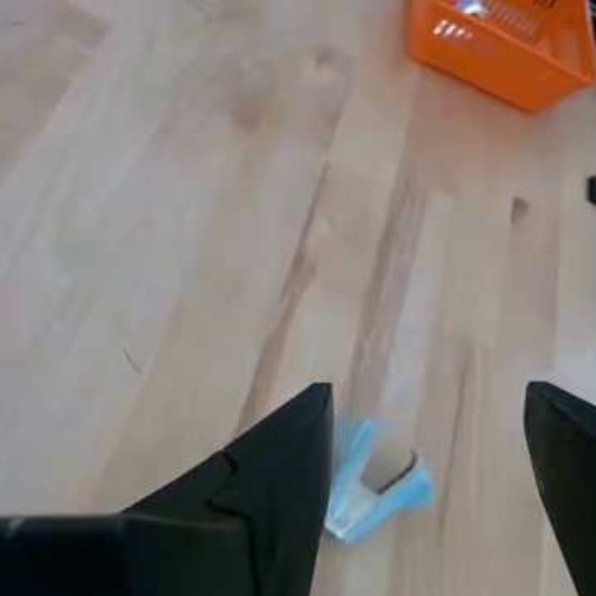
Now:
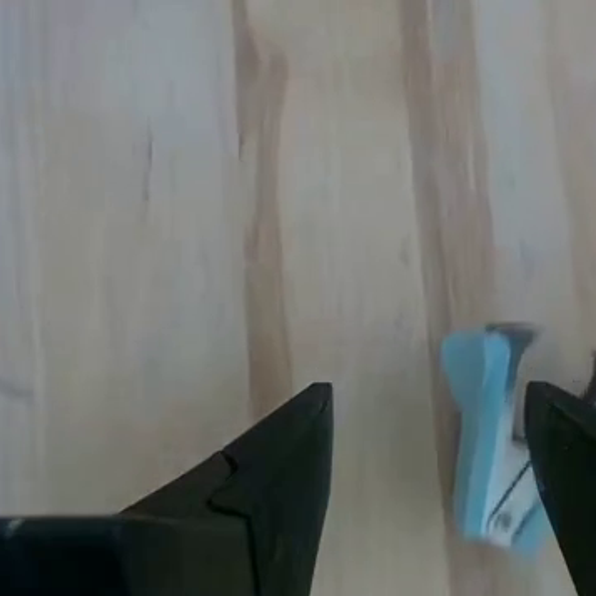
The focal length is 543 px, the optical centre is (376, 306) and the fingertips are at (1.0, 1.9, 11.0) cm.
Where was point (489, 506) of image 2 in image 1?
[335, 516]
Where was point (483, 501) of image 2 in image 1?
[333, 512]
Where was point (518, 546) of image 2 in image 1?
[347, 540]
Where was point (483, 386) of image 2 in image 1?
[354, 443]
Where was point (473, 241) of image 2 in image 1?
[373, 381]
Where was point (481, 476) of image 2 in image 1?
[335, 498]
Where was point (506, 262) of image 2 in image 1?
[386, 398]
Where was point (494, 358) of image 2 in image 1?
[364, 431]
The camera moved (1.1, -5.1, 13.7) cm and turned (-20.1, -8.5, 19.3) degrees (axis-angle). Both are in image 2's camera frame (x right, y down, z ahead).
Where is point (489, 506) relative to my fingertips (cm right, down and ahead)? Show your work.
Match in image 1: (335, 516)
Lens distortion: small
Without the rotation = (335, 516) rotated by (20.1, 8.5, -19.3) degrees = (452, 308)
Parallax in y = 308 - 506 = -198 px
Pixels from centre = 308 - 306 = 2 px
Depth = (focal length * move down - pixels from centre * move ahead) / parallax = (543 * (-5.1) - 2 * 13.7) / (-198) = (-2769.3 - 27.4) / (-198) = -2796.7 / (-198) = 14.1 cm
Right of the camera = (x - centre x) * depth / focal length = (489 - 376) * 14.1 / 543 = 2.9 cm
Down from the camera = (y - centre y) * depth / focal length = (506 - 306) * 14.1 / 543 = 5.2 cm
Offset = (right, down, depth) - fingertips = (2.9, 5.2, 14.1) - (1.0, 1.9, 11.0) = (1.9, 3.3, 3.1) cm
Between the fingers? no
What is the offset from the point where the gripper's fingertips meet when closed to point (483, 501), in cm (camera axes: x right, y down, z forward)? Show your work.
Match in image 1: (333, 512)
Lens distortion: small
Without the rotation = (333, 512) rotated by (20.1, 8.5, -19.3) degrees = (449, 305)
Parallax in y = 305 - 501 = -196 px
Pixels from centre = 305 - 306 = -1 px
Depth = (focal length * move down - pixels from centre * move ahead) / parallax = (543 * (-5.1) - (-1) * 13.7) / (-196) = (-2769.3 - (-13.7)) / (-196) = -2755.6 / (-196) = 14.1 cm
Right of the camera = (x - centre x) * depth / focal length = (483 - 376) * 14.1 / 543 = 2.8 cm
Down from the camera = (y - centre y) * depth / focal length = (501 - 306) * 14.1 / 543 = 5.1 cm
Offset = (right, down, depth) - fingertips = (2.8, 5.1, 14.1) - (1.0, 1.9, 11.0) = (1.8, 3.2, 3.1) cm
Between the fingers? no
